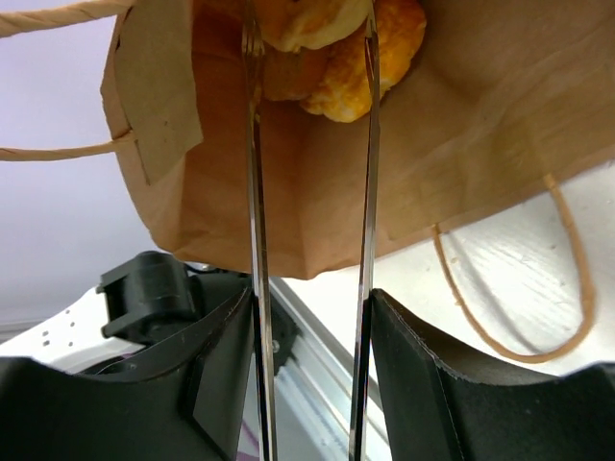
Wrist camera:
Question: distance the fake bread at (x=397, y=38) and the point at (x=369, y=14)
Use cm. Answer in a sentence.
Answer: My estimate is 3 centimetres.

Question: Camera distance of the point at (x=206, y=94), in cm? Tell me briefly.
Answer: Around 31 centimetres.

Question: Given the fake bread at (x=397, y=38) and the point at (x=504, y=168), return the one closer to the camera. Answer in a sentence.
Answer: The point at (x=504, y=168) is nearer the lens.

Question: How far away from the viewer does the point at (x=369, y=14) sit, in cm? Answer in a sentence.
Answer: Its depth is about 27 centimetres.

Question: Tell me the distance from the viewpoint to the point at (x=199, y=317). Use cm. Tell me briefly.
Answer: Looks like 38 centimetres.

